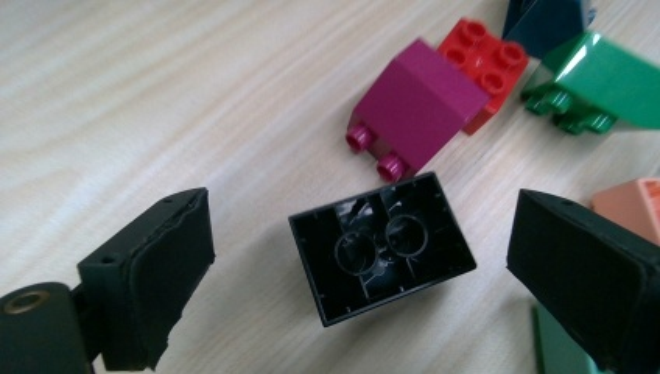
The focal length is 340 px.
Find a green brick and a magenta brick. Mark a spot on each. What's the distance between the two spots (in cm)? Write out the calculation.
Green brick: at (601, 81), depth: about 11.6 cm
Magenta brick: at (421, 105), depth: about 11.0 cm
Difference across the image: about 6.5 cm
Depth difference = 11.6 - 11.0 = 0.6 cm
Total distance = sqrt(difference across the image^2 + depth difference^2) = sqrt(6.5^2 + 0.6^2) = 6.5 cm
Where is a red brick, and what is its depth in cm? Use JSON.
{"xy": [486, 64], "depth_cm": 12.8}
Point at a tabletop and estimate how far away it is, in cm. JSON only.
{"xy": [157, 94], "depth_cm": 13.3}
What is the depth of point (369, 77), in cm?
14.4
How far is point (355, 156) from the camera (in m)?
0.132
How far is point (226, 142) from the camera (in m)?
0.129
